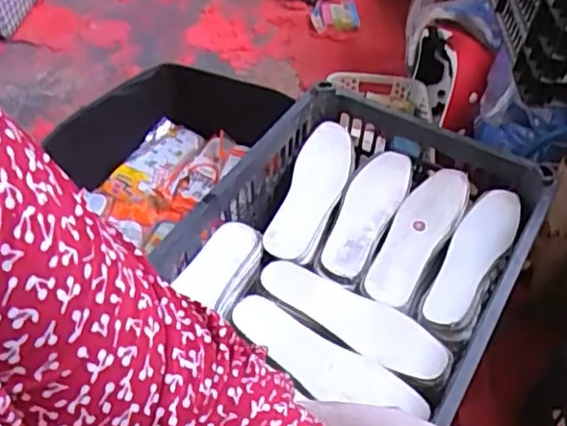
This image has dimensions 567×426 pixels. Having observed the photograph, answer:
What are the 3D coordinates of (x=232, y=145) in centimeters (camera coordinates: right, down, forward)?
(-9.1, -12.0, 114.2)

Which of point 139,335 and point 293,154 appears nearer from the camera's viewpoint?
point 139,335

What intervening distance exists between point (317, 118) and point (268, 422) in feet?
2.170

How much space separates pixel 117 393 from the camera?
249 millimetres

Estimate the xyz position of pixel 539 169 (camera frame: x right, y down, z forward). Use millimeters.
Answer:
(313, -53, 785)

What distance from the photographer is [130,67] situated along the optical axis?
1.517m

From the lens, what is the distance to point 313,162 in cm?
88.7

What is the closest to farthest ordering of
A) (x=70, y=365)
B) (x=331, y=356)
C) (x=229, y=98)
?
(x=70, y=365), (x=331, y=356), (x=229, y=98)

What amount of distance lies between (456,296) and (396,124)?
0.265 meters

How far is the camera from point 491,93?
1.012 m

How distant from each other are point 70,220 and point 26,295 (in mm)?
33

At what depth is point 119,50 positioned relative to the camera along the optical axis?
5.129 feet

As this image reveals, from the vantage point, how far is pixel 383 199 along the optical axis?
2.749ft

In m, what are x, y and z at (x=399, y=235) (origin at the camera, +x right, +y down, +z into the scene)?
(0.148, 0.028, 0.815)

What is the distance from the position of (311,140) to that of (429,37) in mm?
418

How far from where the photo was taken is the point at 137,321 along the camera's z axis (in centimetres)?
25.7

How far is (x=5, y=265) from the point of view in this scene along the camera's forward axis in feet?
0.677

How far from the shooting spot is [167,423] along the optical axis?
266 mm

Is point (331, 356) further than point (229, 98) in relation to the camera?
No

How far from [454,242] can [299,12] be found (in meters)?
0.998

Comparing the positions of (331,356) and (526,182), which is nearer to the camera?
(331,356)

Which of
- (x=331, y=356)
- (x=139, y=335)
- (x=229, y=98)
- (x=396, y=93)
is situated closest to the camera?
(x=139, y=335)

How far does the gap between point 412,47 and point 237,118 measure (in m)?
0.437
